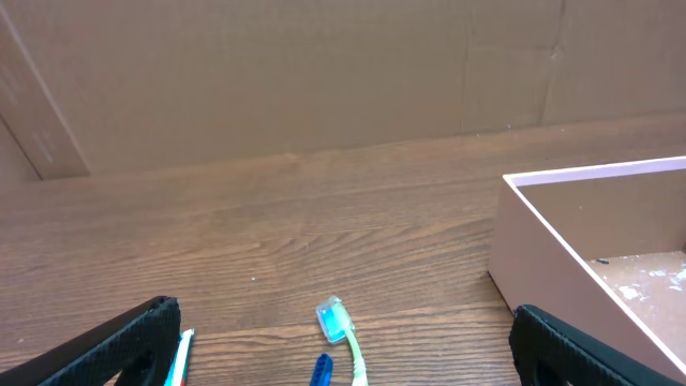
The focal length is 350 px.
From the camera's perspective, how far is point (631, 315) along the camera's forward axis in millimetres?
159

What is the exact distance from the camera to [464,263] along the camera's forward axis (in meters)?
0.340

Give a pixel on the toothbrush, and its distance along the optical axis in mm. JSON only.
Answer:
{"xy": [342, 332], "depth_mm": 276}

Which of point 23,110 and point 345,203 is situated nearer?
point 345,203

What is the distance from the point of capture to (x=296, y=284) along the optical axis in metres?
0.337

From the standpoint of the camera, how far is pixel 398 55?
53.7 centimetres

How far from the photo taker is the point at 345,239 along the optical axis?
1.279 feet

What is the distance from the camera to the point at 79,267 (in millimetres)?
392

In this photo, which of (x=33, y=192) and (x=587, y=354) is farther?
(x=33, y=192)

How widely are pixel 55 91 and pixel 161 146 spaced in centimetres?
16.6

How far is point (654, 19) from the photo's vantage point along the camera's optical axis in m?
0.535

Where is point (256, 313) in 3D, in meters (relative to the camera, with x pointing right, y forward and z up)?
(-0.078, 0.310, -0.107)

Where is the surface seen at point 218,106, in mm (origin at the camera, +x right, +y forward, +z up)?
(-203, 559, 141)

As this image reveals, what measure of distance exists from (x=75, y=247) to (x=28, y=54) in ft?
1.007

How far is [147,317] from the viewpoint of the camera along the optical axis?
0.081 m

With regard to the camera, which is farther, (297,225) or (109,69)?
(109,69)

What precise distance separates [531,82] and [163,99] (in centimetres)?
59.8

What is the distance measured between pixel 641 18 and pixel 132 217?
0.812 metres

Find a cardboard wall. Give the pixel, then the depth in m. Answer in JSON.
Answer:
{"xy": [321, 74], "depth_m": 0.545}
